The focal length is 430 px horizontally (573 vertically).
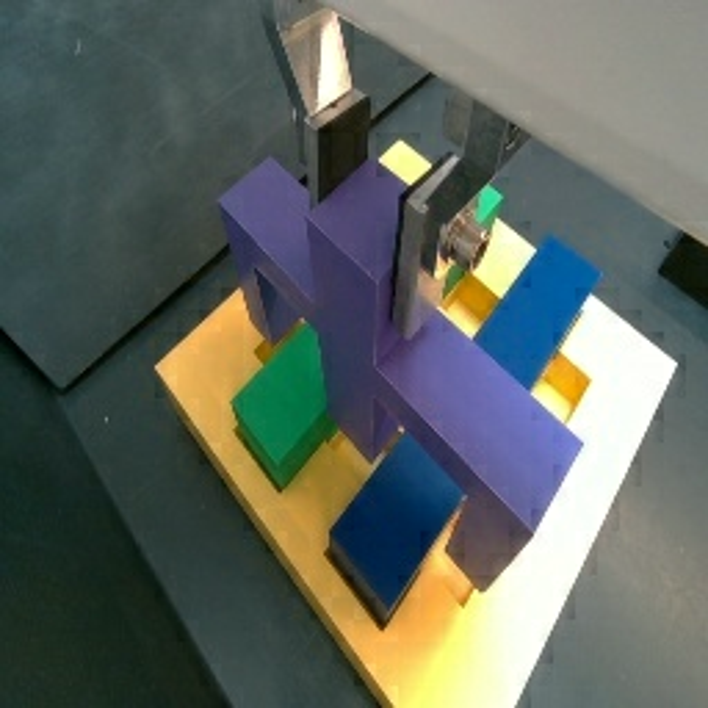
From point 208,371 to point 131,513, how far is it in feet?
0.297

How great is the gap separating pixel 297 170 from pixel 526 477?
1.050 feet

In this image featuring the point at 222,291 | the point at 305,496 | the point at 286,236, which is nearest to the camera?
the point at 286,236

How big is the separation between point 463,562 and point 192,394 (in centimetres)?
16.4

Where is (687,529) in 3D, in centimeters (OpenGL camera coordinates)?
(22.3, -8.4, -28.0)

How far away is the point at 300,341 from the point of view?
235mm

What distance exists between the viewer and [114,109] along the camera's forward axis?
1.011 feet

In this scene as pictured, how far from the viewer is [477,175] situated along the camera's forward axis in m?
0.107

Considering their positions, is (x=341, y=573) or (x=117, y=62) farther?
(x=117, y=62)

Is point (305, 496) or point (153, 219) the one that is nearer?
point (305, 496)

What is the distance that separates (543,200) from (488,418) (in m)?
0.322

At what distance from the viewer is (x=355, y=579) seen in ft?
0.659

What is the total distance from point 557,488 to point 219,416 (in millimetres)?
179

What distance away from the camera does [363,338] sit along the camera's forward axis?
0.147 metres

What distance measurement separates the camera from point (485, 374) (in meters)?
0.149

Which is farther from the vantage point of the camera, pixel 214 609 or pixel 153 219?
pixel 153 219

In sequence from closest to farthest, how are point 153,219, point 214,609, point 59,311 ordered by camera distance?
1. point 214,609
2. point 59,311
3. point 153,219

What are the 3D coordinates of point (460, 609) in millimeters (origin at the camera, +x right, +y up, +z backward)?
(56, -92, -208)

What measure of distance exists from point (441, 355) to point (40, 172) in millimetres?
289

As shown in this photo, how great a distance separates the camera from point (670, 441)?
30.6cm

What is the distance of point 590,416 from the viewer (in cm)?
25.2

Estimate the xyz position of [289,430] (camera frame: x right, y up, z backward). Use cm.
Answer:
(-2.8, -2.7, -21.4)

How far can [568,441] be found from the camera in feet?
0.455
